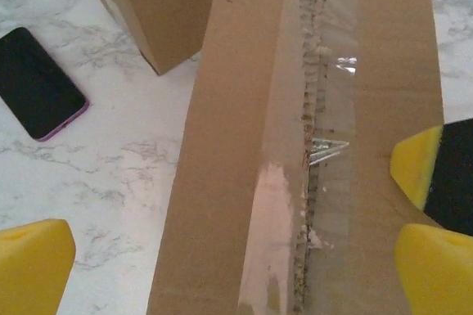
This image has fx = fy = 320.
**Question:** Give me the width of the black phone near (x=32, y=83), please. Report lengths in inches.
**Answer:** About 2.7 inches.

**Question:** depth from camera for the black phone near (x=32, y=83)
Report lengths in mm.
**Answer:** Somewhere near 363 millimeters.

